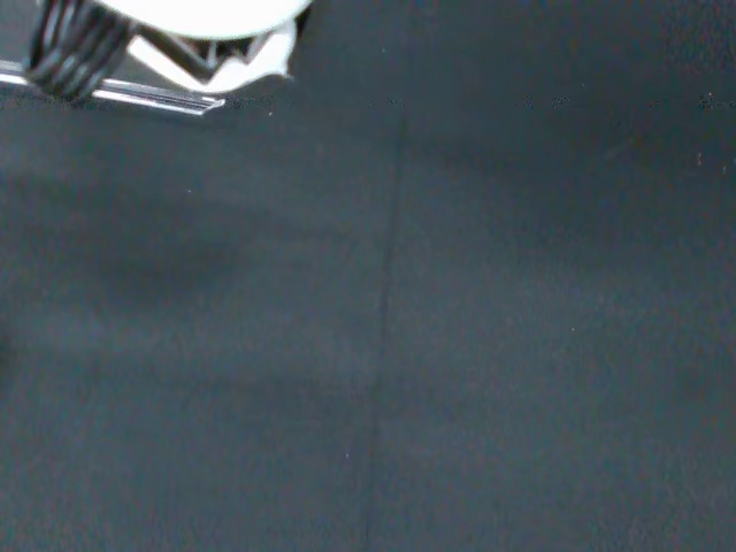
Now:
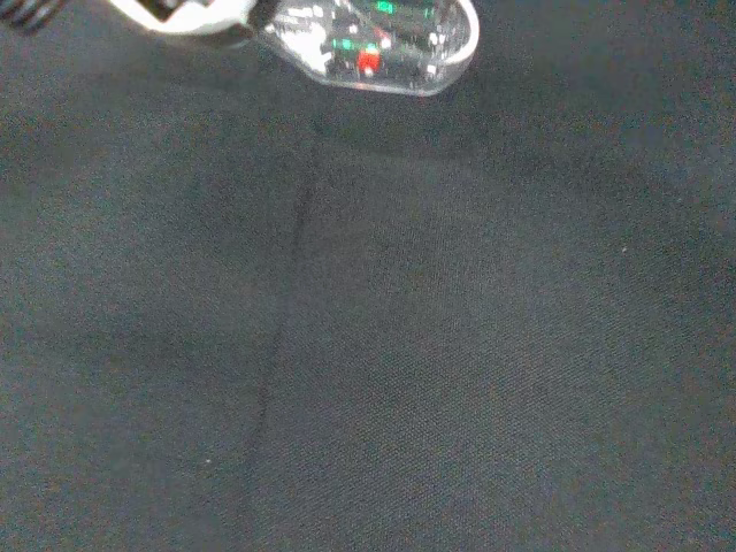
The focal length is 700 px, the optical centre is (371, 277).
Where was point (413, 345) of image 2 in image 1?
[458, 384]
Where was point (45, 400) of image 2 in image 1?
[240, 418]
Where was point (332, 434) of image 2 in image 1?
[416, 437]
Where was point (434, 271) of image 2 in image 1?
[466, 339]
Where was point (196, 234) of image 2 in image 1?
[319, 313]
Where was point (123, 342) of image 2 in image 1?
[283, 381]
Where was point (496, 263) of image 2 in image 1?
[502, 334]
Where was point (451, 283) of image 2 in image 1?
[477, 346]
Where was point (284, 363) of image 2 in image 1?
[383, 395]
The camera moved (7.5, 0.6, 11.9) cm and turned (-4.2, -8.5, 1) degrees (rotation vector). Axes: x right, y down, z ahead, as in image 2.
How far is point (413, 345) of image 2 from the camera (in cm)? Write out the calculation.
In image 1: (458, 384)
Lens distortion: small
Corrected for the turn = (458, 384) rotated by (4.2, 8.5, -1) degrees = (567, 332)
Parallax in x = 567 - 413 = 154 px
Pixels from centre = 567 - 371 = 196 px
Depth = (focal length · move right - pixels from centre · move ahead) / parallax = (700 · 7.5 - 196 · 11.9) / 154 = (5250 - 2332.4) / 154 = 2917.6 / 154 = 18.9 cm
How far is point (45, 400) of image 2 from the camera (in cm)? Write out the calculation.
In image 1: (240, 418)
Lens distortion: small
Corrected for the turn = (240, 418) rotated by (4.2, 8.5, -1) degrees = (348, 365)
Parallax in x = 348 - 45 = 303 px
Pixels from centre = 348 - 371 = -23 px
Depth = (focal length · move right - pixels from centre · move ahead) / parallax = (700 · 7.5 - (-23) · 11.9) / 303 = (5250 - (-273.7)) / 303 = 5523.7 / 303 = 18.2 cm
